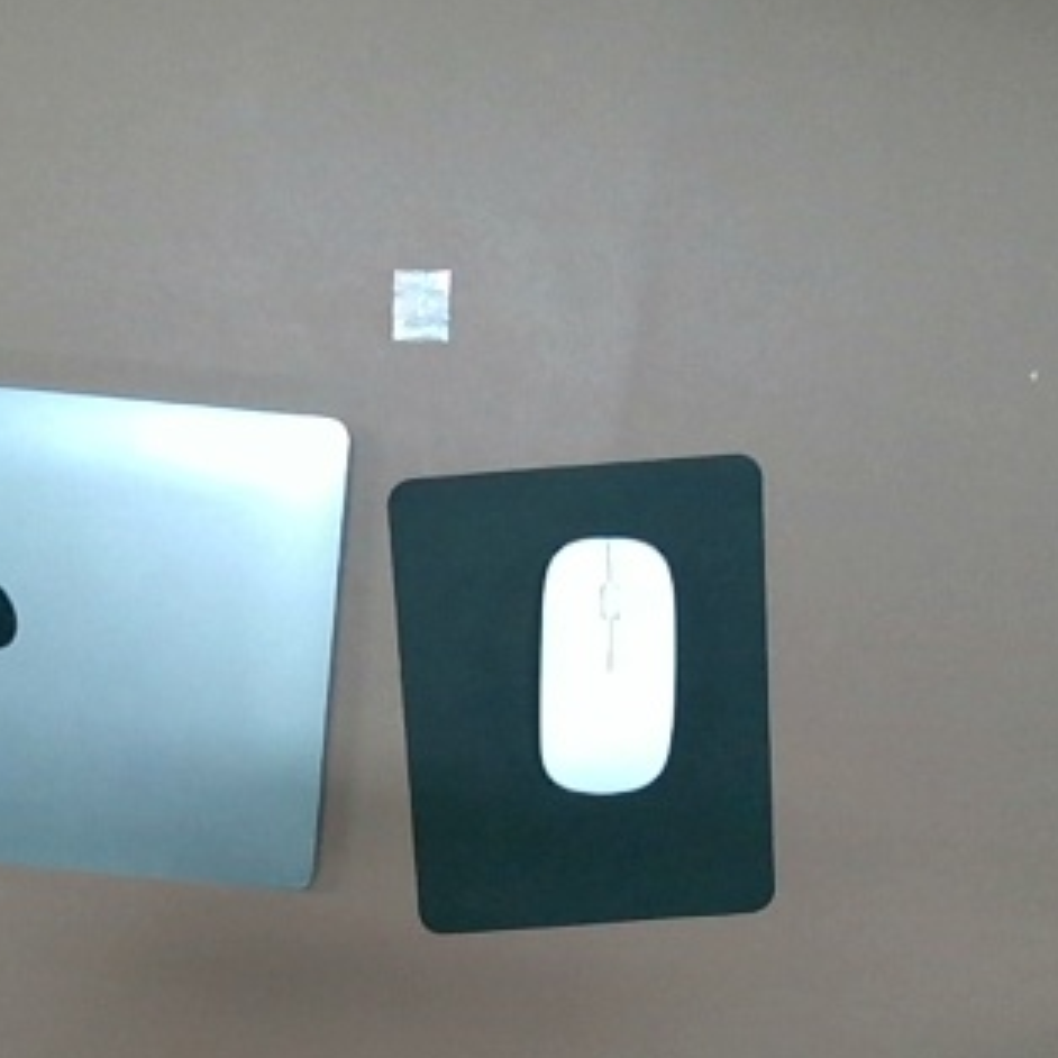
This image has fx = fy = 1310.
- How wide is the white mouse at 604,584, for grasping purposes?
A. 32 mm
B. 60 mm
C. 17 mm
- B. 60 mm
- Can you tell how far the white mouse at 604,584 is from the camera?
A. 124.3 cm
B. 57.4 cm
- B. 57.4 cm
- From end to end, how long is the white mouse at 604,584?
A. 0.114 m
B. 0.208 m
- A. 0.114 m
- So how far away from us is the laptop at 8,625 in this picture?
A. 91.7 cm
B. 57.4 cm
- B. 57.4 cm
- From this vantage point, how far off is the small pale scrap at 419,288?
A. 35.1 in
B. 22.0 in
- B. 22.0 in
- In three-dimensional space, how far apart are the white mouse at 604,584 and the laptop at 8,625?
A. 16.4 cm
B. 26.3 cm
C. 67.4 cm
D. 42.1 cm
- B. 26.3 cm
